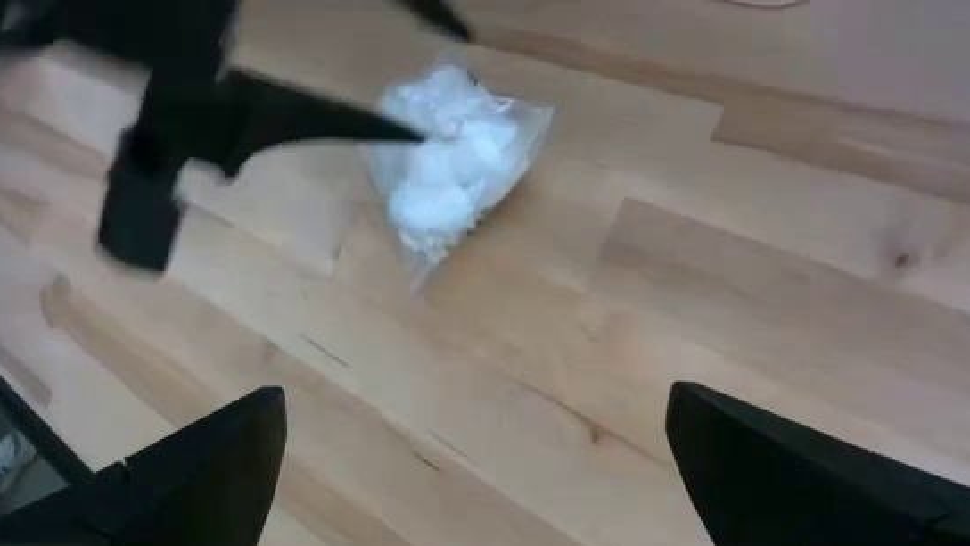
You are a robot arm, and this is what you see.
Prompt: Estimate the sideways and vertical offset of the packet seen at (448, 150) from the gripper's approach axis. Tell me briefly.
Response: Move 0.006 m to the left and 0.037 m up.

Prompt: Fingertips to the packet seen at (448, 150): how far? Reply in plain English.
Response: Straight-line range from the fingertips to the packet seen at (448, 150): 0.161 m.

